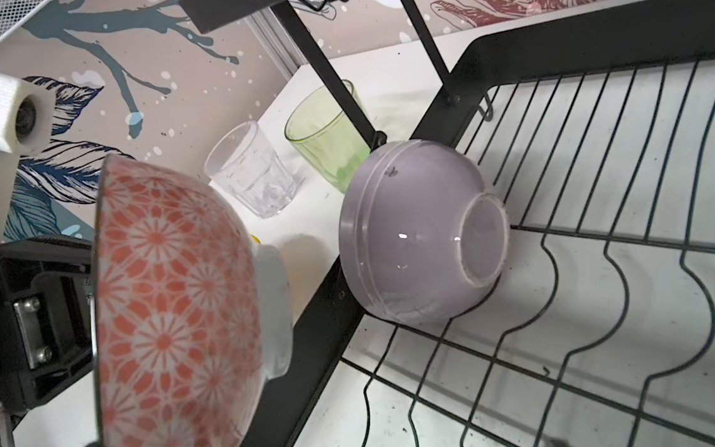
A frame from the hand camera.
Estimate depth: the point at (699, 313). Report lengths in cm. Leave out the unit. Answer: 22.9
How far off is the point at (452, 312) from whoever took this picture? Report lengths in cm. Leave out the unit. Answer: 25.5
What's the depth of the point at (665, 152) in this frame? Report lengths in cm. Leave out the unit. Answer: 29.0
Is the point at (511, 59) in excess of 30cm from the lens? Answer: Yes
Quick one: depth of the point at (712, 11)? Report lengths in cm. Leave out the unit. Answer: 28.4
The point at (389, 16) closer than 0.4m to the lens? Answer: No
